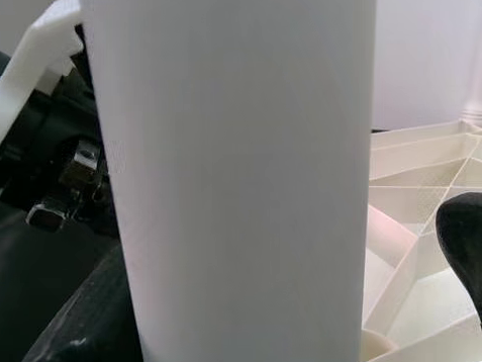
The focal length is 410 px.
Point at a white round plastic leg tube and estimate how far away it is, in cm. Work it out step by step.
Position in the image: (232, 52)
Edge pixels: (113, 189), (366, 189)
Apparent size = 366 − 113 = 253 px
Real size ≈ 3.8 cm
Distance = focal length × real size / apparent size = 410 × 3.8 / 253 = 6.2 cm
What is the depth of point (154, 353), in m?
0.062
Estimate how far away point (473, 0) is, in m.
0.526
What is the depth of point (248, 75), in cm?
5.9
